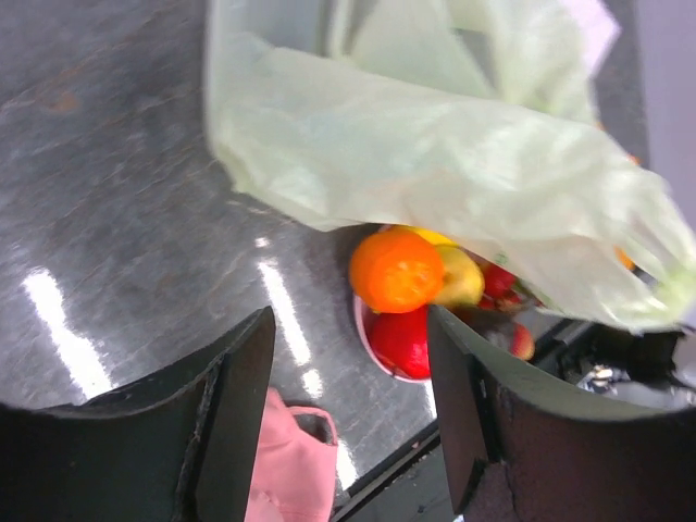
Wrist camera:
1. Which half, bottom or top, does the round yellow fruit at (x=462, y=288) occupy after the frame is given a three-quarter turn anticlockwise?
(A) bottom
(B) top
(A) bottom
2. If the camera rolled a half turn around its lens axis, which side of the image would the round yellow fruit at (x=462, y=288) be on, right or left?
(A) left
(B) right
(A) left
